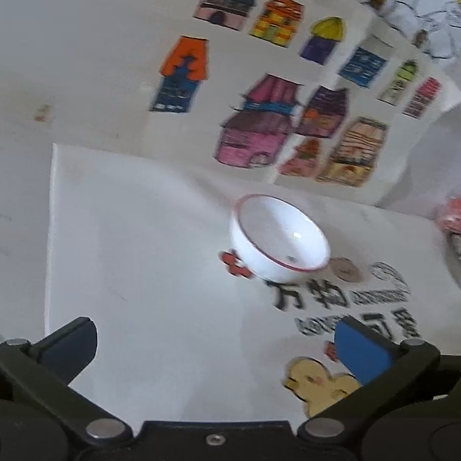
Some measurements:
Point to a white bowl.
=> <279, 239>
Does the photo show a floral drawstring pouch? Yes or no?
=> No
